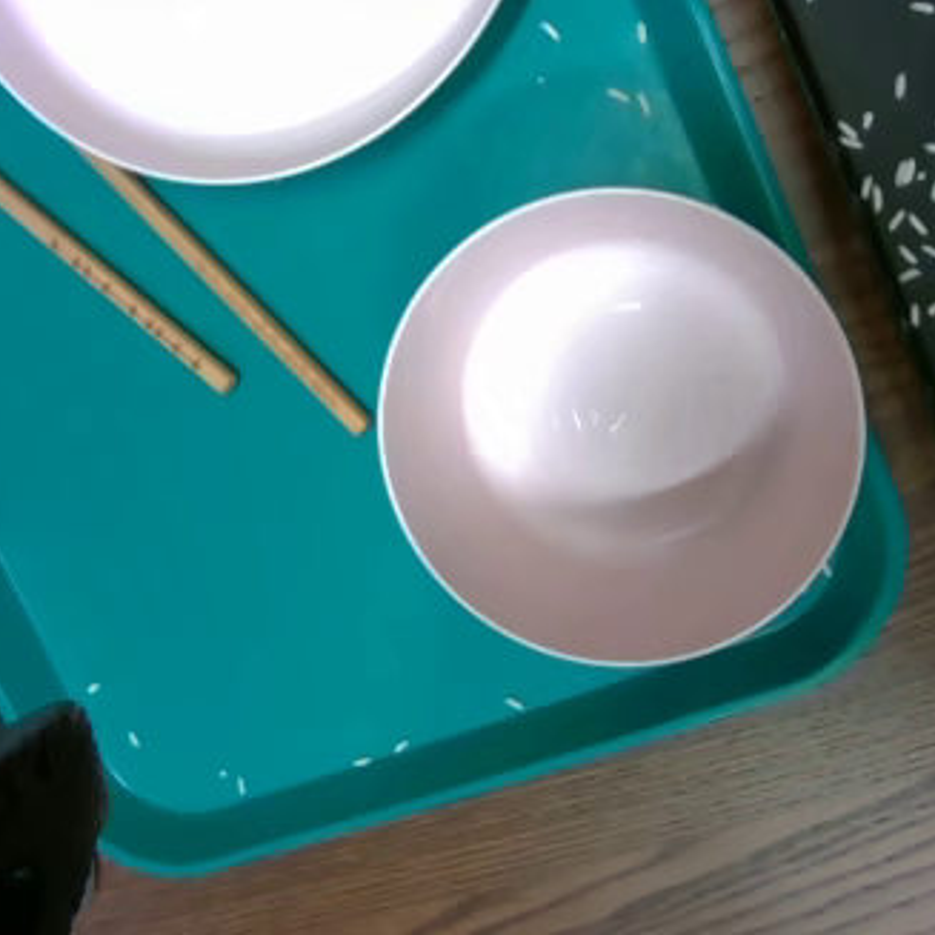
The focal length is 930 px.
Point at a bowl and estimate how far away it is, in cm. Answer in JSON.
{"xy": [621, 418], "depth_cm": 27.4}
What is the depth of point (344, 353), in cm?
28.9
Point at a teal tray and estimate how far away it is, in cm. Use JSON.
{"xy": [152, 521], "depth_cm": 31.3}
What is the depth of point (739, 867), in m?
0.303
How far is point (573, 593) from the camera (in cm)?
26.7
